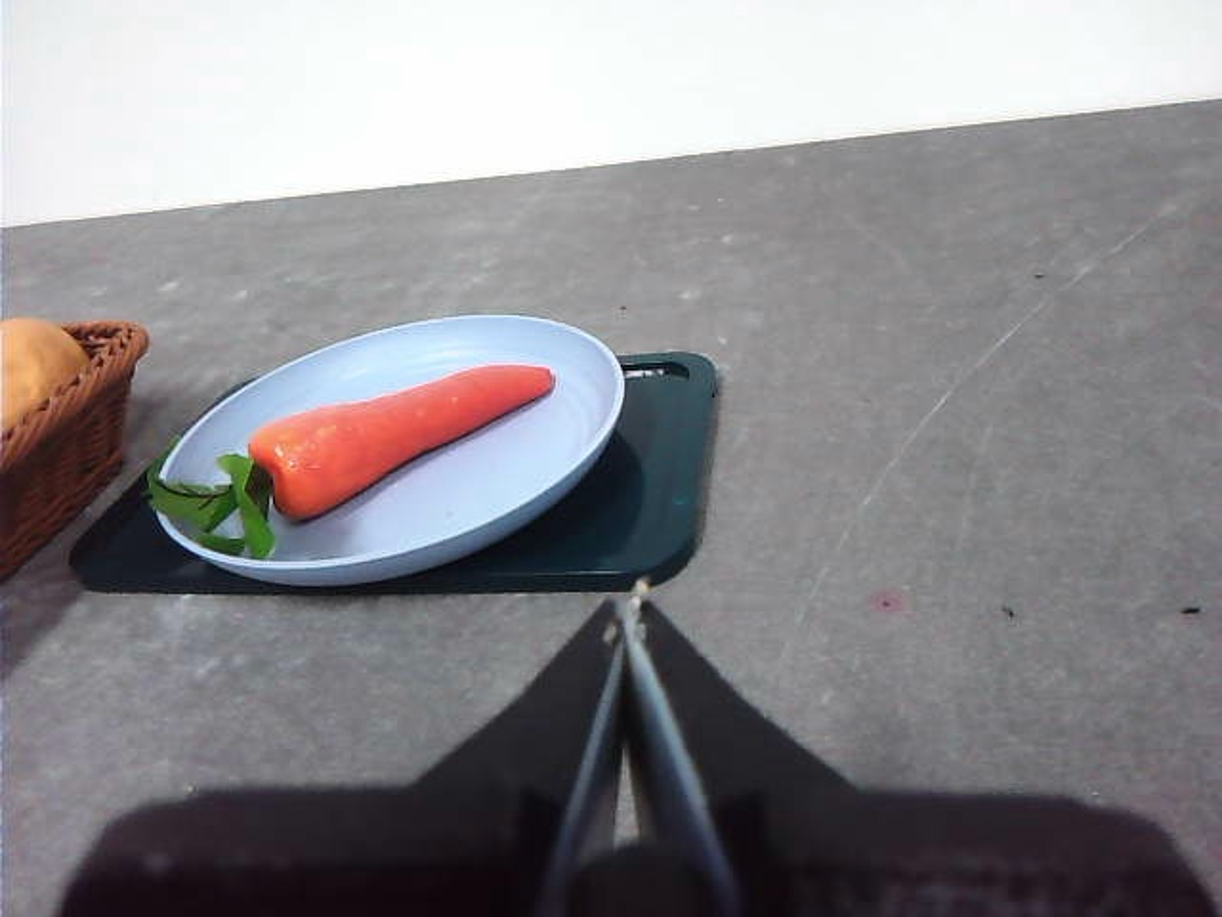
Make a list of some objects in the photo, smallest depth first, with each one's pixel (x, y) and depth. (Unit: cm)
1. dark green tray: [638, 511]; 33.7 cm
2. orange toy carrot: [317, 459]; 34.0 cm
3. light blue plate: [453, 501]; 35.5 cm
4. brown wicker basket: [65, 449]; 37.7 cm

